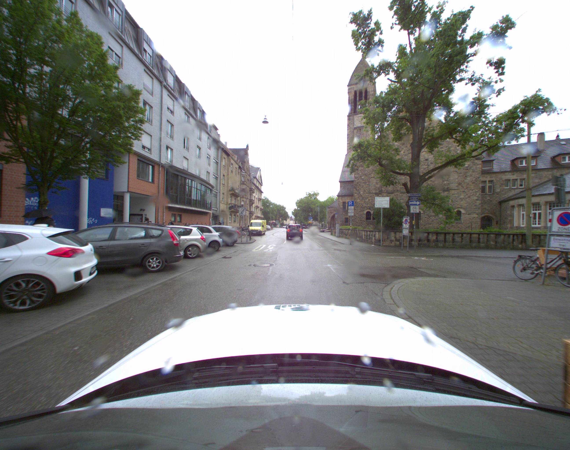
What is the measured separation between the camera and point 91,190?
1522 cm

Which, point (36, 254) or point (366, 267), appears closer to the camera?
point (36, 254)

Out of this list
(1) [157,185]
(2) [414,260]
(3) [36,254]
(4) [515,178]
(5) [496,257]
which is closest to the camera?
(3) [36,254]

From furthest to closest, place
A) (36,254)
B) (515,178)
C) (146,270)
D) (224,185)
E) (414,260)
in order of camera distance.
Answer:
(224,185), (515,178), (414,260), (146,270), (36,254)

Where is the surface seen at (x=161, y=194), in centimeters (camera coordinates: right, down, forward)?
(-1334, -301, 2231)

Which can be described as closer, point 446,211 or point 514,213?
point 446,211

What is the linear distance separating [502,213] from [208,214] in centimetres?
4212

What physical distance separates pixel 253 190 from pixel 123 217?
51.3 metres

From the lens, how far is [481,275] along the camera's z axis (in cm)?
692

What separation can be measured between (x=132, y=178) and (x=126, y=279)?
1588cm

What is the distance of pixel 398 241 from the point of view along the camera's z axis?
50.7 feet

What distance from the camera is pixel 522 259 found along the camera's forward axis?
260 inches

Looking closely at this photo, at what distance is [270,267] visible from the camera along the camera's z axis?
310 inches

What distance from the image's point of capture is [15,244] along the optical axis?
146 inches

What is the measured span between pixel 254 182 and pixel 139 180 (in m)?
59.8

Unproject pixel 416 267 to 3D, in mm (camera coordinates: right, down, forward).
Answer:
(4834, 1641, 8097)

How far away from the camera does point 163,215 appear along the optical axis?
73.9ft

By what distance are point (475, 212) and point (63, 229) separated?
37.7 metres

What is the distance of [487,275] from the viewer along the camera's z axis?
701 centimetres

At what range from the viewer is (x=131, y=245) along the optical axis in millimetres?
6504

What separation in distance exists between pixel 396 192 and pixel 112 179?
33797 mm

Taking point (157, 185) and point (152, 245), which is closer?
point (152, 245)

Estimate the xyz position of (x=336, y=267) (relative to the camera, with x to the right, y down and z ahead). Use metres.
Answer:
(1.66, 1.52, 7.50)
